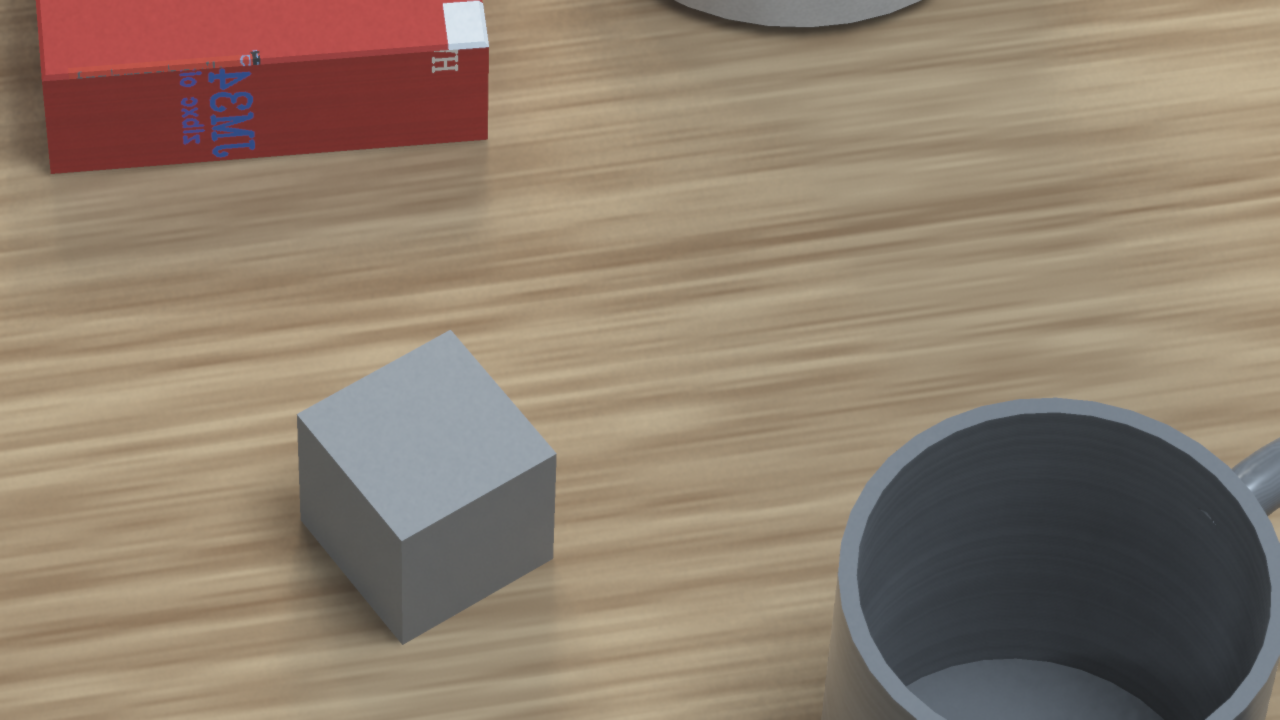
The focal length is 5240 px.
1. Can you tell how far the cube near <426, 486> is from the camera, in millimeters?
908mm.
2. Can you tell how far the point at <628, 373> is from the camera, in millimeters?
964mm.
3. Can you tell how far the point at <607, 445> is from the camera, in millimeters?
954mm.
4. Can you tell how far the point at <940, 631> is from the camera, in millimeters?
912mm.
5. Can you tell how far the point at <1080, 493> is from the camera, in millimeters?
883mm.
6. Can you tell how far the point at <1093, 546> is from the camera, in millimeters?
894mm.
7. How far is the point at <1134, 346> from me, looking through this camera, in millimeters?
971mm.
